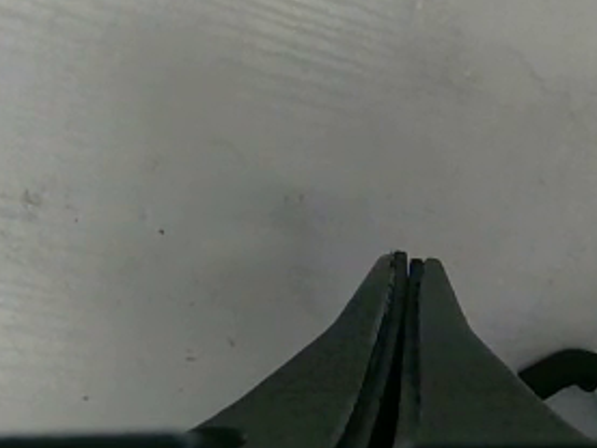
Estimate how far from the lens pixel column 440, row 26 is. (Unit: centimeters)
22.0 centimeters
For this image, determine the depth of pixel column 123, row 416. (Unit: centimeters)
23.2 centimeters
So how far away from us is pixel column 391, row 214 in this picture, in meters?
0.230 meters
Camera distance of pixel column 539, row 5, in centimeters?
22.2 centimeters
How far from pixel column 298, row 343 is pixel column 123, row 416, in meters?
0.048 meters
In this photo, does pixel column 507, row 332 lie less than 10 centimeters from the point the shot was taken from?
Nope
